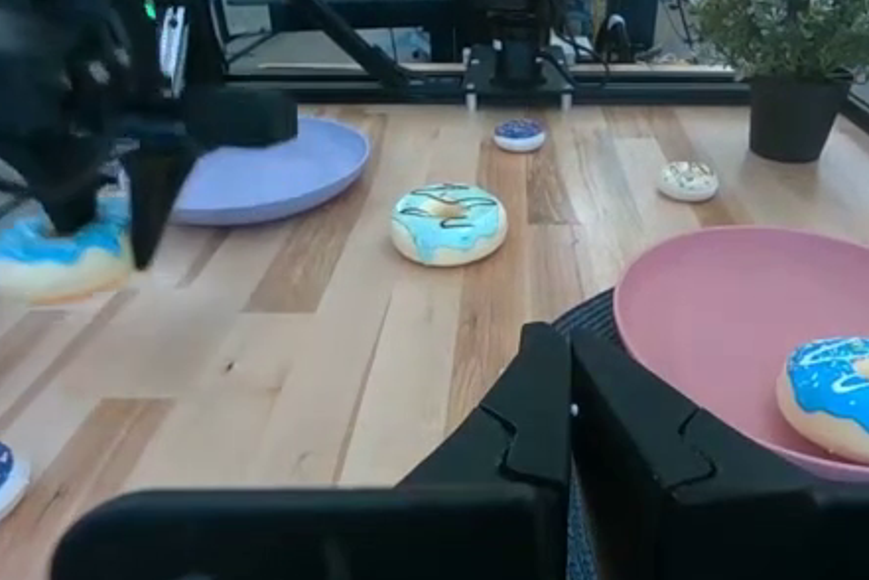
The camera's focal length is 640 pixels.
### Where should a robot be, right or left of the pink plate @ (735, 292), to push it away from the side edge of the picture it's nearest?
right

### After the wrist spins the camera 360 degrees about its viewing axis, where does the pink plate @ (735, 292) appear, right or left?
right

